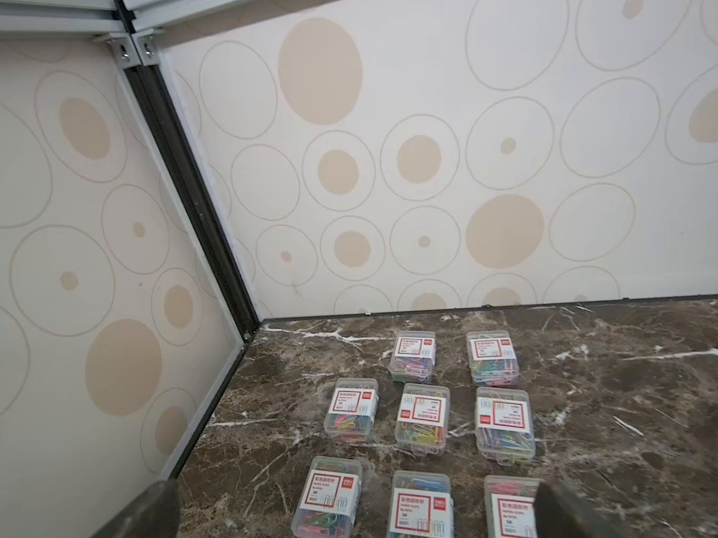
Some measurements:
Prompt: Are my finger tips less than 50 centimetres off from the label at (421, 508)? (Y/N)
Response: Y

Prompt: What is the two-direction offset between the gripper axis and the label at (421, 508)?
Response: 5.5 centimetres right; 19.4 centimetres down

